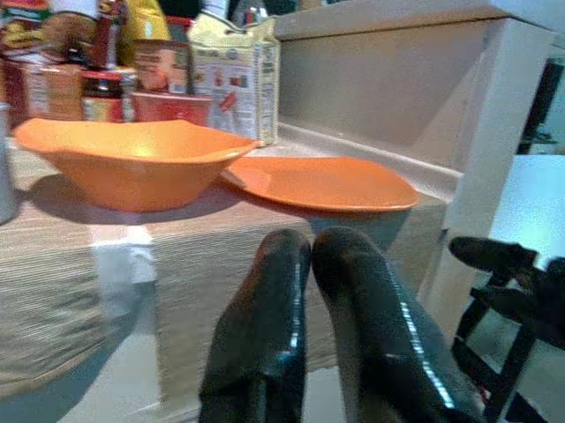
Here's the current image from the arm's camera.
So how far away from us is the spot at pixel (65, 215) in this picture in centimetres? Just the number.

25.5

So how far away from us is the spot at pixel (216, 353) in this picture in centimetres? Just the number.

6.2

So how far away from us is the spot at pixel (124, 226) in this picture in centimetres? Just the number.

24.9

So how far away from us is the spot at pixel (409, 308) in this picture in centimetres? Just the number.

6.3

So how far away from us is the spot at pixel (274, 77) in this picture in centimetres? Just the number.

58.7

So how far away from us is the spot at pixel (532, 307) in this picture in centimetres? Just the number.

24.8

